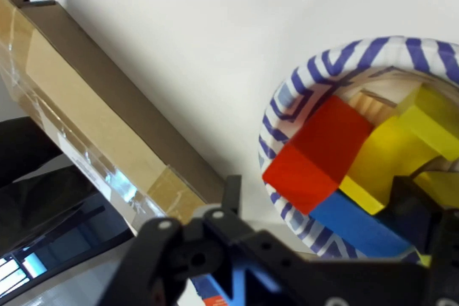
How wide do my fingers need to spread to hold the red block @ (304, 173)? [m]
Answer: My estimate is 0.031 m.
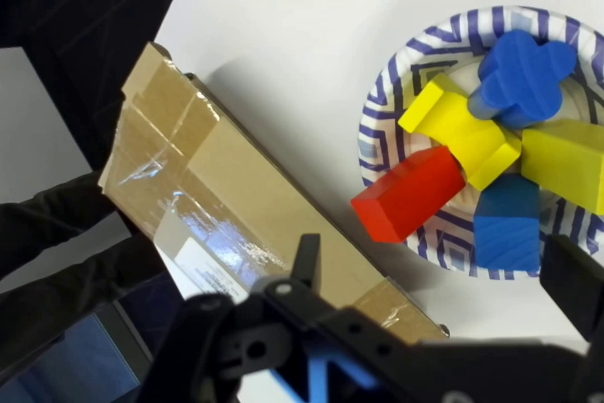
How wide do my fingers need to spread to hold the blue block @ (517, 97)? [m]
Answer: My estimate is 0.041 m.
